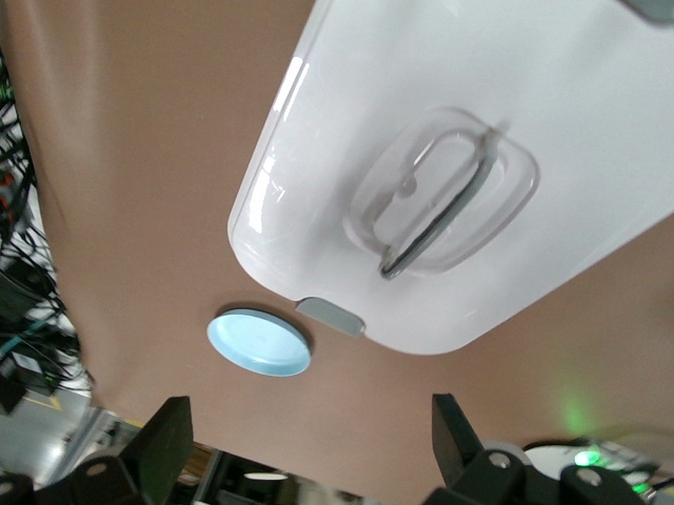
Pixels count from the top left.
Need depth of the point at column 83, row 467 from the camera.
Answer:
~4.0 in
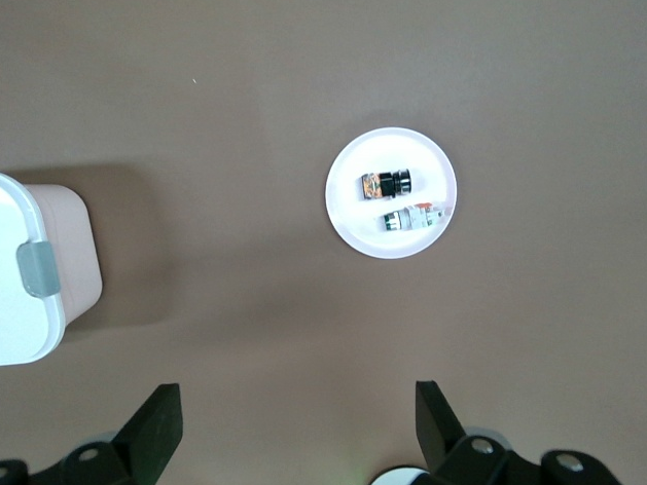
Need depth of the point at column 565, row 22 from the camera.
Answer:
~20.9 in
